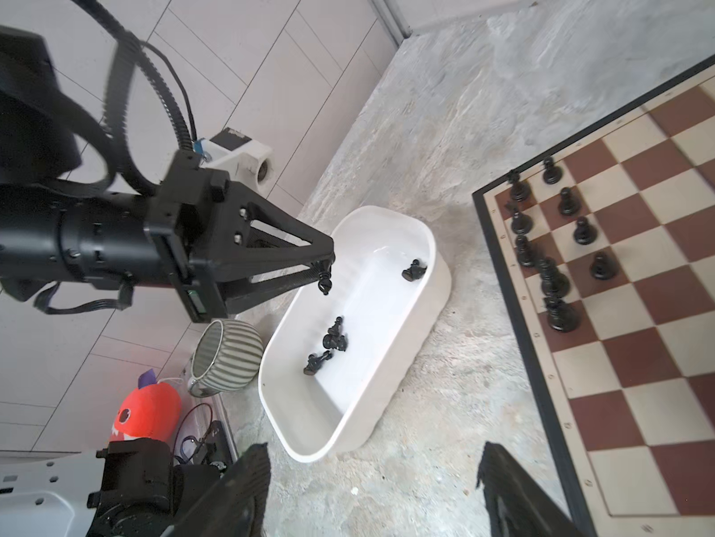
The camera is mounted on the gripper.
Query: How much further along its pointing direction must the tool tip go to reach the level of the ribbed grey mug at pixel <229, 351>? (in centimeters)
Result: 29.3 centimeters.
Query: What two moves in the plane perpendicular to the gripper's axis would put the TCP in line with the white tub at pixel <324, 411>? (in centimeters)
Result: Left by 5.5 centimeters, then down by 19.8 centimeters.
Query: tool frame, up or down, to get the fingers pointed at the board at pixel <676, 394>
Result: Down.
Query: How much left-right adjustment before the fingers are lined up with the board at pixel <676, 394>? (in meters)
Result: Right by 0.183 meters.
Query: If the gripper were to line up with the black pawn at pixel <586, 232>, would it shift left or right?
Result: Right.
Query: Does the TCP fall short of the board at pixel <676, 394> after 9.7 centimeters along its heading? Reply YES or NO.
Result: NO.
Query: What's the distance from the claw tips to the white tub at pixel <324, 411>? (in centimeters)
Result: 28.8 centimeters.
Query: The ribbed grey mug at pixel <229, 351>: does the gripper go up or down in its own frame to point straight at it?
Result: Down.
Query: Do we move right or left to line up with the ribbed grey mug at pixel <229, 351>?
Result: Left.
